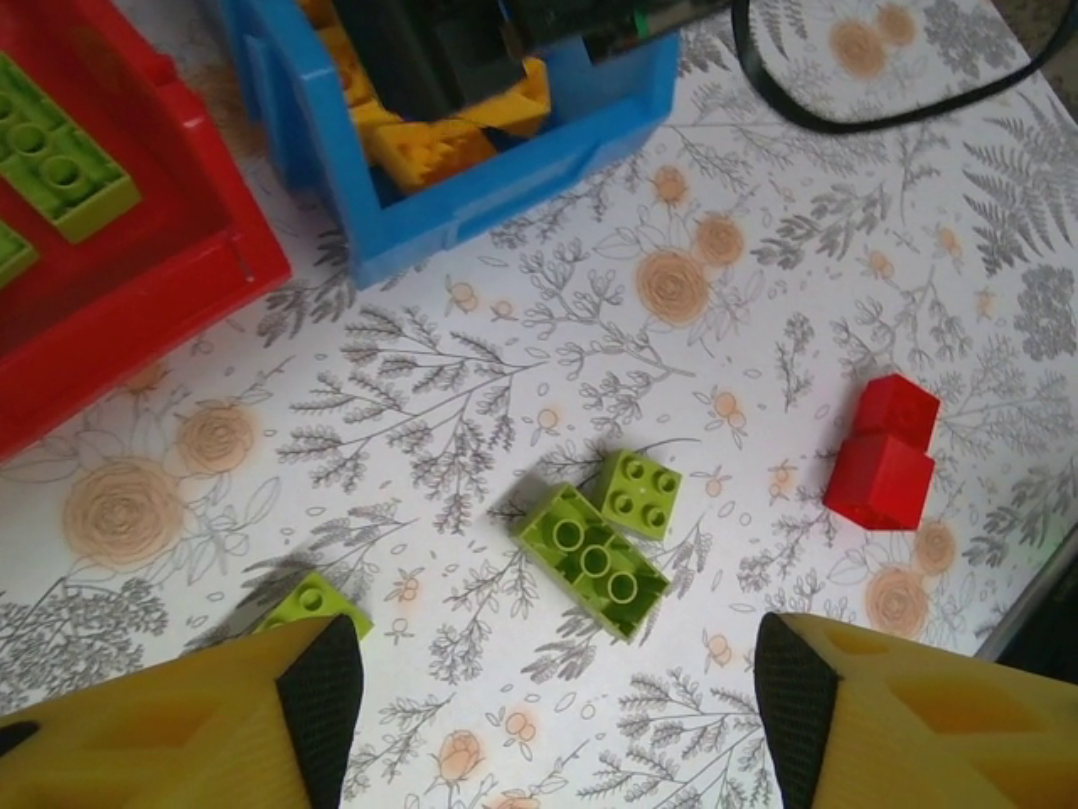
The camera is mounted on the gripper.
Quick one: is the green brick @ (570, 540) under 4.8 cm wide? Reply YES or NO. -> YES.
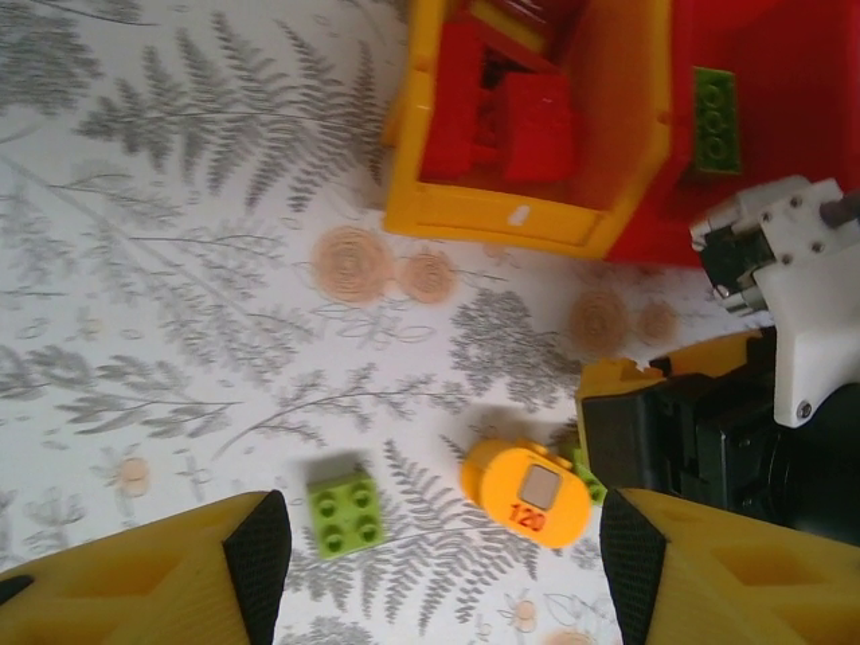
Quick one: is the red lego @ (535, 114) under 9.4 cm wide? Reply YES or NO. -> YES.
